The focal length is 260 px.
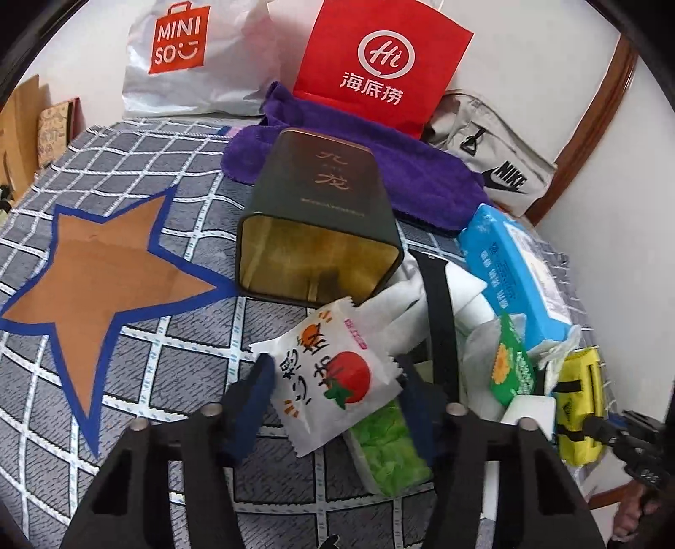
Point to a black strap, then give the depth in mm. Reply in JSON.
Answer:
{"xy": [438, 312], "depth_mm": 128}

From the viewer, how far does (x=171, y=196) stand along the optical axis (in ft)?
0.56

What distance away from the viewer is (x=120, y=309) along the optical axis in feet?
0.36

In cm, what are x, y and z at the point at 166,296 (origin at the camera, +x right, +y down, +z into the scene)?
(-9.5, 0.1, 12.7)

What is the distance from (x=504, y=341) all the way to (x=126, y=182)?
1.028 ft

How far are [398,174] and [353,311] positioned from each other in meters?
0.26

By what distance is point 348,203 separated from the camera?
0.405ft

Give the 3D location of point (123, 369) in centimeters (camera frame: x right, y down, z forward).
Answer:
(-10.5, 3.8, 9.4)

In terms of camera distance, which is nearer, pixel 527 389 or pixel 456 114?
pixel 527 389

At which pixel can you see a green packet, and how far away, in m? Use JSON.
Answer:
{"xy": [388, 443], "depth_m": 0.099}

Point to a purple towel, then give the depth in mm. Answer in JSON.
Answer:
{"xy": [422, 179], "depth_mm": 314}

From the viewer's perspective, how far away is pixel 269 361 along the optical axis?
112 millimetres

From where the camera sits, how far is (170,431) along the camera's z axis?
0.205 ft

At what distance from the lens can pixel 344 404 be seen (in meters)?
0.10

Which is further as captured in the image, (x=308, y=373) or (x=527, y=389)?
(x=527, y=389)

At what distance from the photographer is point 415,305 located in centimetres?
12.7

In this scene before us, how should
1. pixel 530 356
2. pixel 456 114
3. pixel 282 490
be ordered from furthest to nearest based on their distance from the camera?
pixel 456 114 > pixel 530 356 > pixel 282 490

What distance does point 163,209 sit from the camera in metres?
0.16

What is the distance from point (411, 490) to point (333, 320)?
10.5cm

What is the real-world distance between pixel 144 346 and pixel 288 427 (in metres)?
0.08

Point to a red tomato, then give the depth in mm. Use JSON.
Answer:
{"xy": [332, 376], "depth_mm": 106}

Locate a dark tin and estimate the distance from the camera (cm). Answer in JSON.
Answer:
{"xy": [320, 224], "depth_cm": 10.9}
